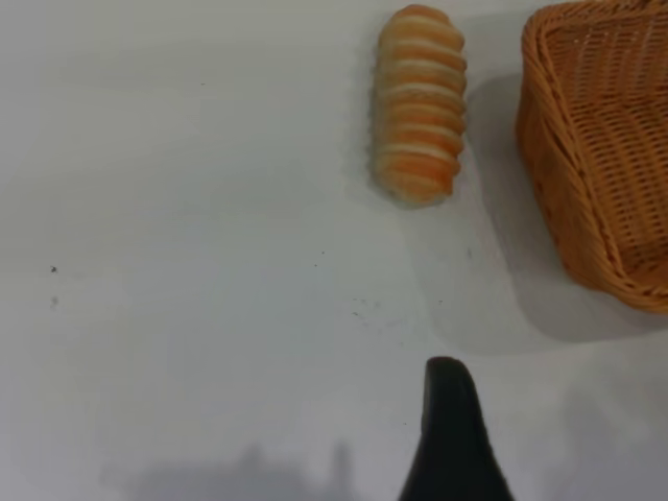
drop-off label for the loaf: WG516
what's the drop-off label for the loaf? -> WG516
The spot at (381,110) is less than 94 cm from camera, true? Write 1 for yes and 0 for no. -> 1
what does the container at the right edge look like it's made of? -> woven wicker or rattan
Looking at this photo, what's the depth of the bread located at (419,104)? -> The camera depth at the bread located at (419,104) is 42.8 cm.
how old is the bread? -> Can't tell the bread's age from a photo.
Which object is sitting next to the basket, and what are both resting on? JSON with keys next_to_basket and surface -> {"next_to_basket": "bread", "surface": "white tabletop"}
